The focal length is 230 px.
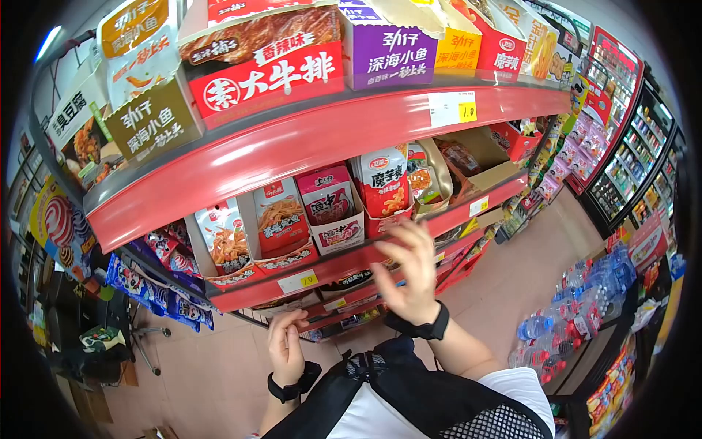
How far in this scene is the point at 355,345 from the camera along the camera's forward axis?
1181mm

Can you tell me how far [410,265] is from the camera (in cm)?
23.3

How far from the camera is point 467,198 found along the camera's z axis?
1.231 ft

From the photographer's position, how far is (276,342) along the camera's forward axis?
0.850 ft

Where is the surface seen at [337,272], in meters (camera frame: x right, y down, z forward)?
(-0.019, 0.107, 0.348)

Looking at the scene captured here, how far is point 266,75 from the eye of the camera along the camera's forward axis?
0.11 metres

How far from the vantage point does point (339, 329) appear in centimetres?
111.1

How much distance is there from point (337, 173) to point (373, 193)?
0.186 ft

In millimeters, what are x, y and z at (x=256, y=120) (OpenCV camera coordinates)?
(-62, -56, 135)

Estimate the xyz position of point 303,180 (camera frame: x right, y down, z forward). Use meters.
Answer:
(-0.061, -0.032, 0.295)

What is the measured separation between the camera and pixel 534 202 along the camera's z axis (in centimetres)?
110.5

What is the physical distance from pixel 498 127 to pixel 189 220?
0.57m

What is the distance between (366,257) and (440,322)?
15.4cm

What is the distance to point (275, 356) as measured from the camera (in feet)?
0.83

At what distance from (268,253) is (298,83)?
10.56 inches

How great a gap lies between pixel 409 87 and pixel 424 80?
0.56 inches

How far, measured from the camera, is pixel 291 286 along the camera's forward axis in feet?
1.09
